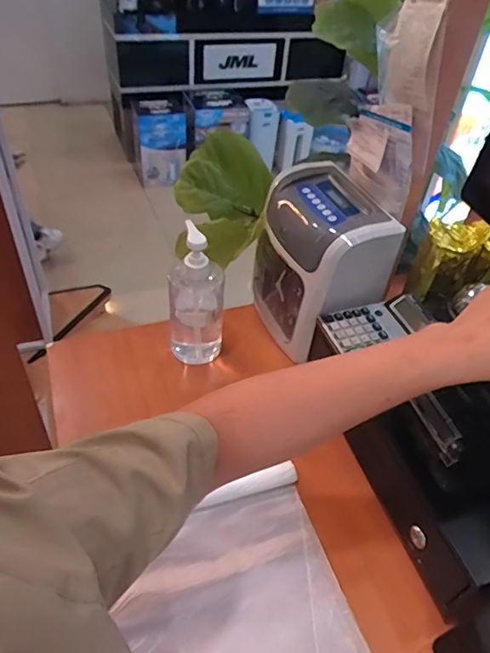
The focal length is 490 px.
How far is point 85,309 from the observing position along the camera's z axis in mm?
2215

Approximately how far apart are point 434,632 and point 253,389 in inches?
12.72

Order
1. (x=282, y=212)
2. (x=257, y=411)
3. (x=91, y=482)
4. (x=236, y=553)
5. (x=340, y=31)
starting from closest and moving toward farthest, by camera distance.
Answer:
(x=91, y=482)
(x=257, y=411)
(x=236, y=553)
(x=282, y=212)
(x=340, y=31)

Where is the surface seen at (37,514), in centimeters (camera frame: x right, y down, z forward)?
(-9.7, 8.8, 22.9)

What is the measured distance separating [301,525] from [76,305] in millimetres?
1881

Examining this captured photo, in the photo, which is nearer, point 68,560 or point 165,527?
point 68,560

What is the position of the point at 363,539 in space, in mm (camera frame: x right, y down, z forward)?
(127, 229, 524)

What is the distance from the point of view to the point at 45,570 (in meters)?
0.210

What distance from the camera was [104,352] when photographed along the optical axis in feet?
2.295

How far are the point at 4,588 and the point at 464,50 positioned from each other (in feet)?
1.970

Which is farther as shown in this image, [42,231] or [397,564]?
[42,231]

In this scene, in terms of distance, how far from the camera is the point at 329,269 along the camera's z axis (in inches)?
22.88

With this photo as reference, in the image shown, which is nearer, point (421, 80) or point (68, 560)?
point (68, 560)

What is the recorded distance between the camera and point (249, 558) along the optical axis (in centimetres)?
49.6

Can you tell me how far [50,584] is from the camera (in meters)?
0.206

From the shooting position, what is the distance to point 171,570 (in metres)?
0.483

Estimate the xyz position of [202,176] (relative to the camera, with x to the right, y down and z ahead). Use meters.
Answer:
(-0.069, -0.241, 0.784)

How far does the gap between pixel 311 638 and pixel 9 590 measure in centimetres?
34.5

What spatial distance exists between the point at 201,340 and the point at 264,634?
1.207 ft

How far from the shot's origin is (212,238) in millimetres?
773

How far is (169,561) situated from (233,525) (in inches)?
2.94

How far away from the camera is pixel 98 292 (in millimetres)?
2198

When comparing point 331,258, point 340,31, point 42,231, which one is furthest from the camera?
point 42,231
